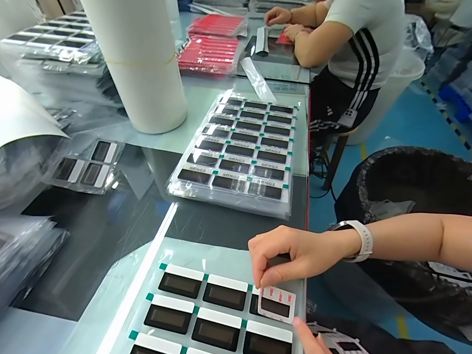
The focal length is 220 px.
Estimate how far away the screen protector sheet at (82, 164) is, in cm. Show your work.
Edge pixels: (92, 135), (74, 191)
Real size ≈ 11.3 cm
Size in the image = √((92 − 74)² + (191 − 135)²) = 59 px
Distance = focal length × real size ÷ size in the image = 220 × 11.3 ÷ 59 = 42.1 cm
